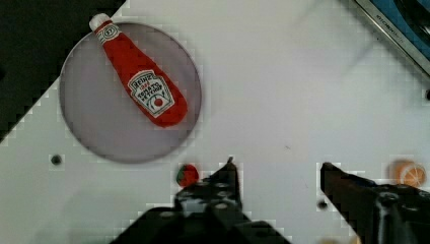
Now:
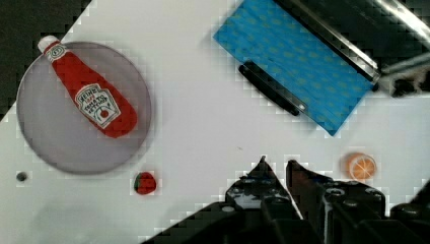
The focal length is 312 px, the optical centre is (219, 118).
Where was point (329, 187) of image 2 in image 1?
on the gripper
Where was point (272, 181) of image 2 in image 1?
on the gripper
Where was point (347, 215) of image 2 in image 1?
on the gripper
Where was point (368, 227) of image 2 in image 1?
on the gripper
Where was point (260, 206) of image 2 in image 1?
on the gripper
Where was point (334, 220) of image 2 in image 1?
on the gripper
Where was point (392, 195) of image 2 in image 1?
hidden
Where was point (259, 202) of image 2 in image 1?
on the gripper
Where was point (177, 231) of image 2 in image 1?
on the gripper
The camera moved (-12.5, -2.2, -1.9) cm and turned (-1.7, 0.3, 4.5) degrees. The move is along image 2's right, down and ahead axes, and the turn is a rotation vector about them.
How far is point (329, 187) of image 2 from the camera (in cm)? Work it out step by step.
Same point in image 1: it moves with the camera, so can't triangulate
Estimated depth ≈ 13.4 cm
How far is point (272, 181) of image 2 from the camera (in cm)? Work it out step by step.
Same point in image 1: it moves with the camera, so can't triangulate
Estimated depth ≈ 14.0 cm
